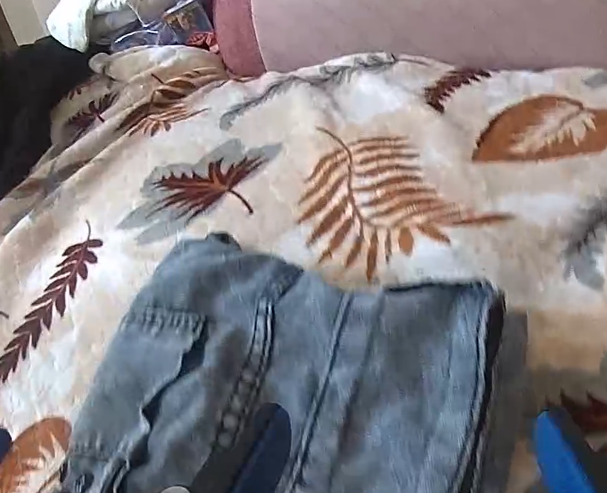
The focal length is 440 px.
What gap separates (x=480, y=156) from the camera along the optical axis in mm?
318

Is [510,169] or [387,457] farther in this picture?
[510,169]

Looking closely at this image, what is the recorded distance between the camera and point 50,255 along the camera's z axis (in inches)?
15.72

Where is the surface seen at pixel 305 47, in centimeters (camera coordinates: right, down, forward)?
(-0.9, -26.1, 53.3)

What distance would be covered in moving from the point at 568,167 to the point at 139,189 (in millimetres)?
397

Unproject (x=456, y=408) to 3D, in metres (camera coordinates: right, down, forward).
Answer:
(0.061, 0.066, 0.161)

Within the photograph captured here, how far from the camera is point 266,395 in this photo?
184 millimetres

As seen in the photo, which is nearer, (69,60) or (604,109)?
(604,109)

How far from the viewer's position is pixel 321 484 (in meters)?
0.16

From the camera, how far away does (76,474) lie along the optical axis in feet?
0.58

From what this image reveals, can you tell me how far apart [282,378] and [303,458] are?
0.125ft

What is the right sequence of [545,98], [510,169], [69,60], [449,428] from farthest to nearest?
[69,60] > [545,98] > [510,169] > [449,428]

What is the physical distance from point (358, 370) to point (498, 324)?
0.07 m

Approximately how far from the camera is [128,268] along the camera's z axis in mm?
345

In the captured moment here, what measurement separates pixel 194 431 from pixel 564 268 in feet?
0.73

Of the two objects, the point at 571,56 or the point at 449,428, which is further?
the point at 571,56

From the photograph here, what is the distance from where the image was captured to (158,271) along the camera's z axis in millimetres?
266

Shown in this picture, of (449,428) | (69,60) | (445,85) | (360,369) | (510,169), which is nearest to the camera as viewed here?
(449,428)

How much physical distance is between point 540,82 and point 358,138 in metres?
0.22

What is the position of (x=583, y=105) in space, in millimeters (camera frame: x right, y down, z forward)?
(261, -148, 345)

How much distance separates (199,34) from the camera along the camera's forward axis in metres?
0.61

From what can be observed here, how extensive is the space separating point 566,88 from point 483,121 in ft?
0.41

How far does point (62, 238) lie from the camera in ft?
1.35
